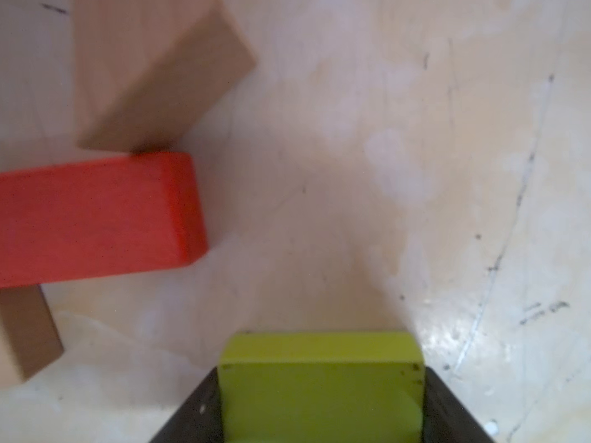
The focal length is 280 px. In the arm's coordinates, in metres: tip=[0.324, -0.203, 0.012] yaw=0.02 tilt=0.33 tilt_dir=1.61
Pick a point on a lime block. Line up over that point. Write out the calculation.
Lime block: at (319, 406)
Where the gripper would land: (320, 383)
Offset right in the image ~ 0.000 m
Offset up in the image ~ 0.002 m
Image right, in the arm's axes = (cos(yaw), sin(yaw)) = (cos(0.02), sin(0.02)) = (1.000, 0.020)
Image up, in the arm's axes = (-sin(yaw), cos(yaw)) = (-0.020, 1.000)
Move = offset right * image right + offset up * image up = 0.000 * (1.000, 0.020) + 0.002 * (-0.020, 1.000) = (0.000, 0.002) m
Goal = tip + move = (0.324, -0.203) + (0.000, 0.002) = (0.324, -0.201) m
Length of the move = sqrt(0.000**2 + 0.002**2) = 0.002 m
Lined up to begin with (within 0.02 m)? 0.002 < 0.02, so yes
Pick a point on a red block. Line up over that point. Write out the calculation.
Red block: at (79, 219)
Where the gripper would land: (320, 383)
Offset right in the image ~ -0.064 m
Offset up in the image ~ 0.054 m
Image right, in the arm's axes = (cos(yaw), sin(yaw)) = (cos(0.02), sin(0.02)) = (1.000, 0.020)
Image up, in the arm's axes = (-sin(yaw), cos(yaw)) = (-0.020, 1.000)
Move = offset right * image right + offset up * image up = -0.064 * (1.000, 0.020) + 0.054 * (-0.020, 1.000) = (-0.065, 0.053) m
Goal = tip + move = (0.324, -0.203) + (-0.065, 0.053) = (0.259, -0.150) m
Length of the move = sqrt((-0.065)**2 + 0.053**2) = 0.084 m
Lined up to begin with (within 0.02 m)? 0.084 >= 0.02, so no
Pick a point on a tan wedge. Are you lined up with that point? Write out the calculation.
Tan wedge: at (148, 64)
Where the gripper would land: (320, 383)
Offset right in the image ~ -0.032 m
Offset up in the image ~ 0.085 m
Image right, in the arm's axes = (cos(yaw), sin(yaw)) = (cos(0.02), sin(0.02)) = (1.000, 0.020)
Image up, in the arm's axes = (-sin(yaw), cos(yaw)) = (-0.020, 1.000)
Move = offset right * image right + offset up * image up = -0.032 * (1.000, 0.020) + 0.085 * (-0.020, 1.000) = (-0.034, 0.084) m
Goal = tip + move = (0.324, -0.203) + (-0.034, 0.084) = (0.290, -0.119) m
Length of the move = sqrt((-0.034)**2 + 0.084**2) = 0.091 m
Lined up (within 0.02 m)? 0.091 >= 0.02, so no
